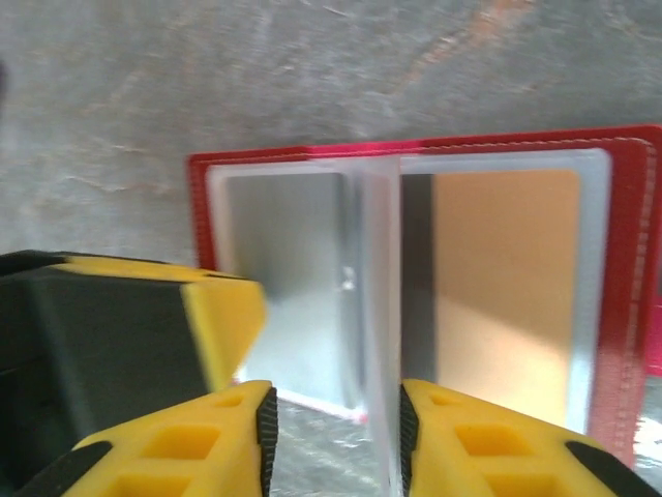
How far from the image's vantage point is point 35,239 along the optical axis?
0.275 meters

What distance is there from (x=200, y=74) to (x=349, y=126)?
2.94 inches

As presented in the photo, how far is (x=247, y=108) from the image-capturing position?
0.517 ft

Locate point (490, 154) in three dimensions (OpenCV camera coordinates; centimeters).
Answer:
(4.3, -2.5, 11.2)

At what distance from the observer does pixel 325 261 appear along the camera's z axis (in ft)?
0.470

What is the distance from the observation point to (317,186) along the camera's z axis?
140 millimetres

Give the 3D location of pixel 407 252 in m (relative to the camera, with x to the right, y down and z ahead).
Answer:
(0.023, 0.002, 0.129)

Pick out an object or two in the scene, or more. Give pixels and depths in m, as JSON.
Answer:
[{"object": "tan credit card", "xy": [505, 285], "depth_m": 0.114}]

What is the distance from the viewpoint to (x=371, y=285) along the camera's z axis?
0.450ft

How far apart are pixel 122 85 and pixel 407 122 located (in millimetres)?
149

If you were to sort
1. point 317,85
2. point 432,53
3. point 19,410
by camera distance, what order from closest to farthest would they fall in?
point 19,410
point 432,53
point 317,85

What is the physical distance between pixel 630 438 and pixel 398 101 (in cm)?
11.7

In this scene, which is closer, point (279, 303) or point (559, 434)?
point (559, 434)

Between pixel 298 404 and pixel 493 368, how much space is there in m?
0.090

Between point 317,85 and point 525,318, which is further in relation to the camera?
point 317,85

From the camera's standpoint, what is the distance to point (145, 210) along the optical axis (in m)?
0.204

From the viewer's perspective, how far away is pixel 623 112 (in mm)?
98

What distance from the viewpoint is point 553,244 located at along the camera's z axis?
106mm
